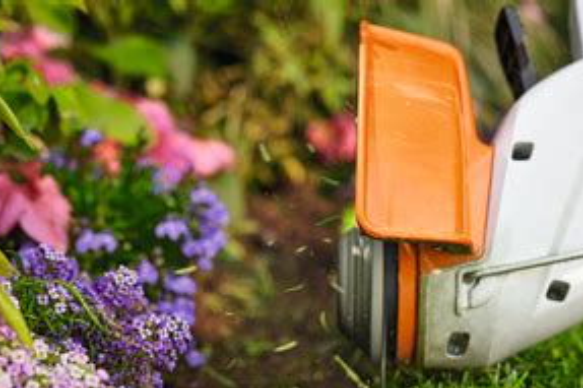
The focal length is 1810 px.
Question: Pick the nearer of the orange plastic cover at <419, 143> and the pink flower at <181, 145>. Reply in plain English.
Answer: Looking at the orange plastic cover at <419, 143> and the pink flower at <181, 145>, what sits nearer the lens is the orange plastic cover.

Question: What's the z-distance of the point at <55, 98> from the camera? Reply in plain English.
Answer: The point at <55, 98> has a depth from the camera of 117.7 cm.

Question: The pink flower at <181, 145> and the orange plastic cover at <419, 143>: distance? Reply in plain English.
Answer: A straight line from the pink flower at <181, 145> to the orange plastic cover at <419, 143> would be 44.3 cm long.

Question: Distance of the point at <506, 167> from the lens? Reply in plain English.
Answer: Along the camera's viewing axis, the point at <506, 167> is 106.6 cm out.

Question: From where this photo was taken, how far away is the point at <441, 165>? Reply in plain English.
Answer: The point at <441, 165> has a depth from the camera of 105.2 cm.

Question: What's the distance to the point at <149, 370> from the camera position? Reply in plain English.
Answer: The point at <149, 370> sits 105.8 cm from the camera.

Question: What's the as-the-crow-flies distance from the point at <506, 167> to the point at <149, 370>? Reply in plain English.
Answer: The direct distance between the point at <506, 167> and the point at <149, 370> works out to 24.1 cm.

